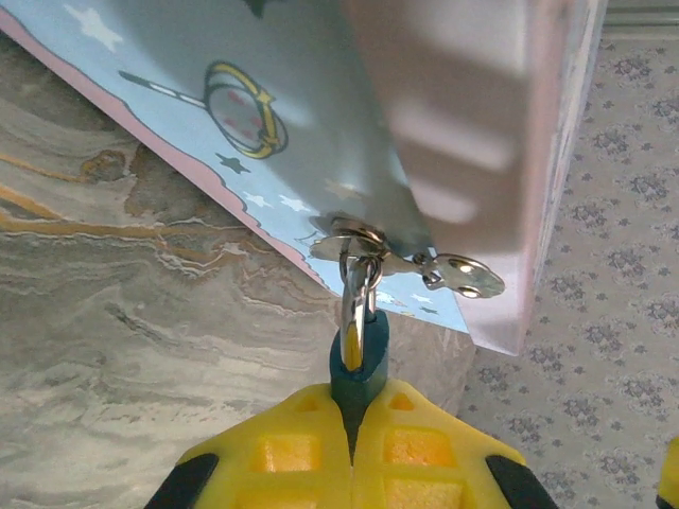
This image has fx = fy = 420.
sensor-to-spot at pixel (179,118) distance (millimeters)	72
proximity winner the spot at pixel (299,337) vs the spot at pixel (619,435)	spot at pixel (299,337)
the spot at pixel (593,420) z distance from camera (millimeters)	573
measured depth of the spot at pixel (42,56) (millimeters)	68
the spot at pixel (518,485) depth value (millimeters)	55
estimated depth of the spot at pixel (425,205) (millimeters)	67
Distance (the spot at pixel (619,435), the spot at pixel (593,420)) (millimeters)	33
